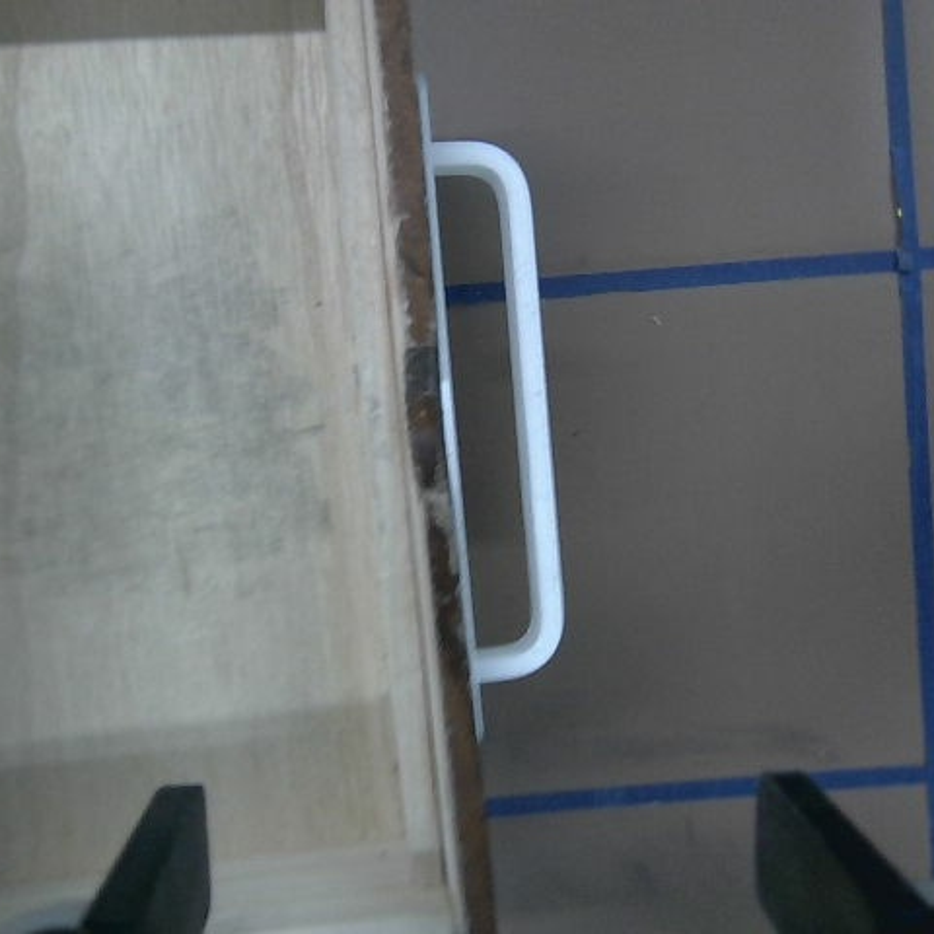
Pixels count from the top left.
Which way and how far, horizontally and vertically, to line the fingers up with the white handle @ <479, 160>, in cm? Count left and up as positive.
[-0.8, 13.9]
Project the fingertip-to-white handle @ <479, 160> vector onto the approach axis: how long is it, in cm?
12.7
